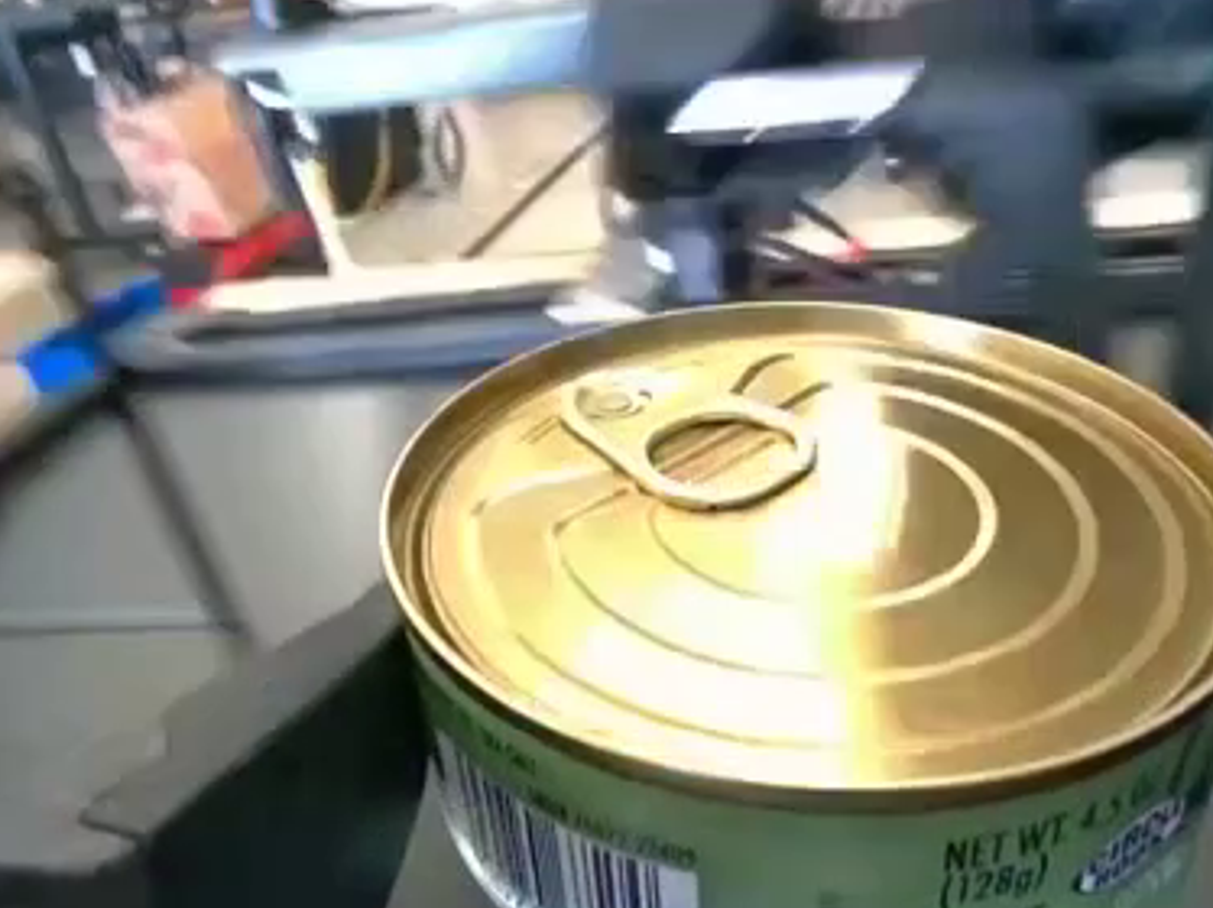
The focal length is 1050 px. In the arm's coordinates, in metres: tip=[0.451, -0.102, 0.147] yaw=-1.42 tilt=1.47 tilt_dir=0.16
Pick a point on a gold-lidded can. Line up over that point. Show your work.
Gold-lidded can: at (828, 562)
Going straight down, the gripper lands at: (823, 624)
Error right in the image ≈ 0.001 m
Error up in the image ≈ -0.008 m (as if seen from straight overhead; perspective puts the point's pixel above the landing spot)
Image right, in the arm's axes = (cos(yaw), sin(yaw)) = (cos(-1.42), sin(-1.42)) = (0.150, -0.989)
Image up, in the arm's axes = (-sin(yaw), cos(yaw)) = (0.989, 0.150)
Move = error right · image right + error up · image up = 0.001 · (0.150, -0.989) + (-0.008) · (0.989, 0.150) = (-0.008, -0.002) m
Target = tip + move = (0.451, -0.102) + (-0.008, -0.002) = (0.443, -0.104) m
Distance to move = √((-0.008)² + (-0.002)²) = 0.008 m
Lined up before moving (within 0.02 m)? 0.008 < 0.02, so yes
